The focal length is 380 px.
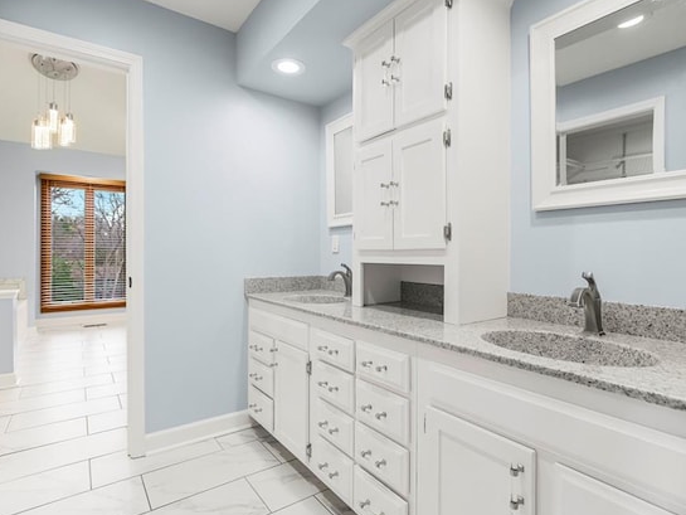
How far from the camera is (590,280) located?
1361 mm

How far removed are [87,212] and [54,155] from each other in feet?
3.13

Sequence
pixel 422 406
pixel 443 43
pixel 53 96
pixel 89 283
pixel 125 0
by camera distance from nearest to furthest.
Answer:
pixel 422 406
pixel 443 43
pixel 125 0
pixel 53 96
pixel 89 283

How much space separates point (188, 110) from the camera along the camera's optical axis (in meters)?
2.39

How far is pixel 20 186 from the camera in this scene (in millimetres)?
5269

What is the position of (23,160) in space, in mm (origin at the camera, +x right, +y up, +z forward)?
(-4556, 1380, 5292)

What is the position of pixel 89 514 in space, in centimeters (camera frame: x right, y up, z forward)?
(-115, -116, 169)

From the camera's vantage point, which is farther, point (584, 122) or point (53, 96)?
point (53, 96)

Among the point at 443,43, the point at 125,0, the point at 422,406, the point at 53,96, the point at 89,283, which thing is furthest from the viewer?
the point at 89,283

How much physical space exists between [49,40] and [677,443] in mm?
2911

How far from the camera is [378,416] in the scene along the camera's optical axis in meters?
1.48

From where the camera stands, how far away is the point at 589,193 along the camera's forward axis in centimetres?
148

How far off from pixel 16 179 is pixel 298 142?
488cm

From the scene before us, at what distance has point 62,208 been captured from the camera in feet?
19.2

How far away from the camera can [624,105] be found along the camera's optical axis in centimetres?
140

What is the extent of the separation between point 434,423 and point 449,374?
0.60 ft

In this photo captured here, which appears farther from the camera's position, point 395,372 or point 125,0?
point 125,0

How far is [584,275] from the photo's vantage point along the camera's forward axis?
1.36 meters

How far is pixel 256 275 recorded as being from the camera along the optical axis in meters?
2.68

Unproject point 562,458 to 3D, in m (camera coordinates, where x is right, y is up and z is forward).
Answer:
(0.54, -0.50, 0.95)

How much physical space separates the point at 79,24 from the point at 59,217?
15.9 ft

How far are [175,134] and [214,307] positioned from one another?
44.5 inches

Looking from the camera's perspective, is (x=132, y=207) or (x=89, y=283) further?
(x=89, y=283)
